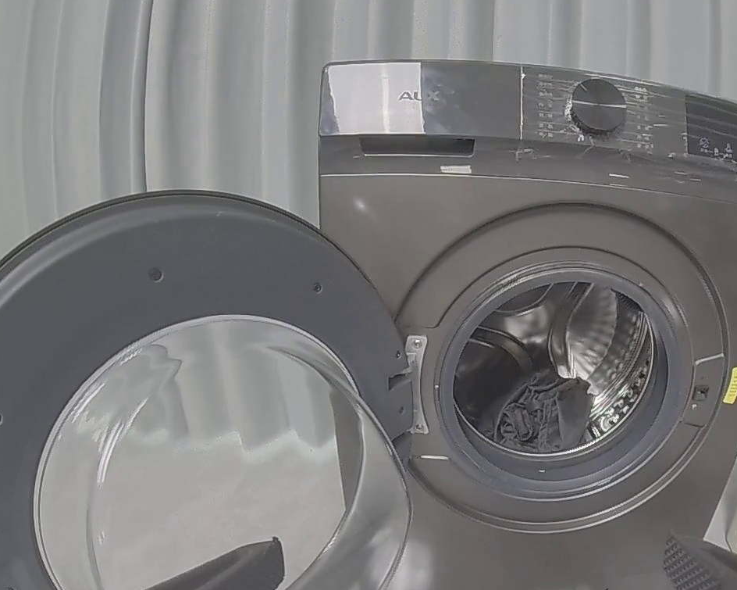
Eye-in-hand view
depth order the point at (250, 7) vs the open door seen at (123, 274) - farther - the point at (250, 7)
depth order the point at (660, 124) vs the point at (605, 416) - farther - the point at (605, 416)
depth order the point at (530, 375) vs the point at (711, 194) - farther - the point at (530, 375)
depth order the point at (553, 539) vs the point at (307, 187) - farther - the point at (307, 187)
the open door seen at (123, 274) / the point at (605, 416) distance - 66 cm
